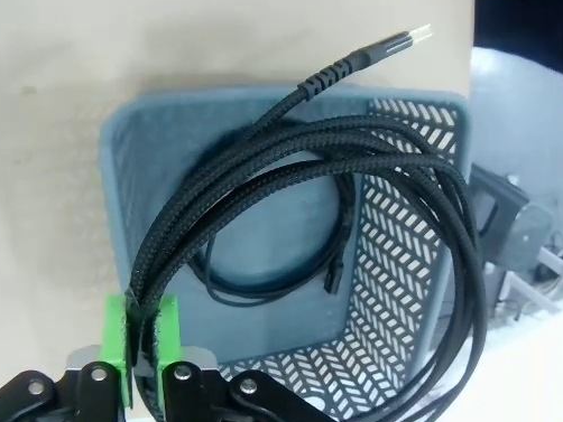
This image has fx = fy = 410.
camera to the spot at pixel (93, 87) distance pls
Approx. 274 mm.

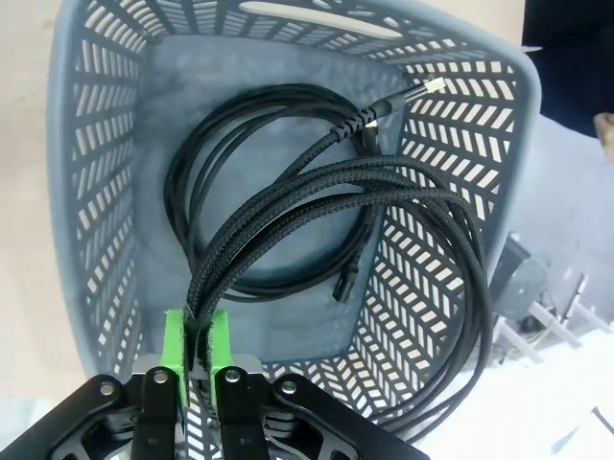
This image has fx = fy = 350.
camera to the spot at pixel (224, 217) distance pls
Approx. 259 mm.

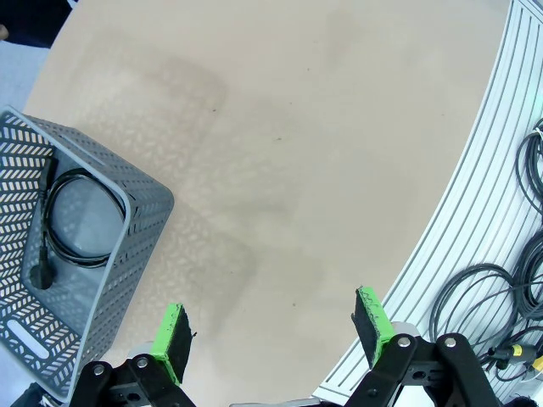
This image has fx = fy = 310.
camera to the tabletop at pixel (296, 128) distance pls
Approx. 337 mm.

